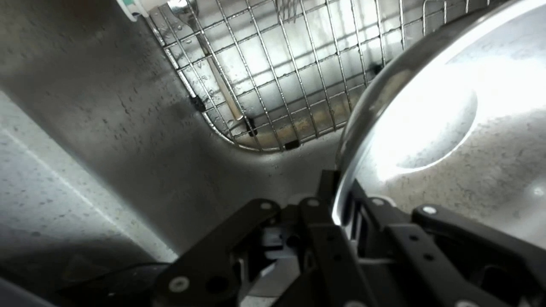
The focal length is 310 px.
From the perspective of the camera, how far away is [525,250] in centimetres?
9.8

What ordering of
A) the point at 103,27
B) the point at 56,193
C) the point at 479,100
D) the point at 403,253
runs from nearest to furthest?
the point at 403,253
the point at 56,193
the point at 479,100
the point at 103,27

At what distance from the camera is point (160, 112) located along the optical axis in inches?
11.76

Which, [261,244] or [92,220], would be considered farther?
[92,220]

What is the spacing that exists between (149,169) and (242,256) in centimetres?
16.9

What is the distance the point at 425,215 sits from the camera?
0.117 metres

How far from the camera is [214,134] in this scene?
0.409 m

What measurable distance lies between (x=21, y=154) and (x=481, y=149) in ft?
0.806

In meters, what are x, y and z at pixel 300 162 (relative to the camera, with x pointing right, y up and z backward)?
(0.035, -0.010, -0.441)

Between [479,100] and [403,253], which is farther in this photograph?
[479,100]

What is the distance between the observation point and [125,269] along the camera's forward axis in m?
0.169

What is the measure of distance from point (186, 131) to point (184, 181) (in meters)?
0.073

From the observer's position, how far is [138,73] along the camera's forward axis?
0.923ft

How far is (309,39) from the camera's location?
0.372 meters

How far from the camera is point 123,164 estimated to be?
21.0 cm

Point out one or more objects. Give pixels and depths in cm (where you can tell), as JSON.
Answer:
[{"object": "silver bowl", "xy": [451, 141], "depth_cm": 19.7}, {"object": "wire grid", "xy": [274, 81]}]

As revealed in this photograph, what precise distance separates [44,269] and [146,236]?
59 millimetres

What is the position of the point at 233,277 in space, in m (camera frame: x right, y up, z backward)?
(-0.012, -0.035, -0.088)
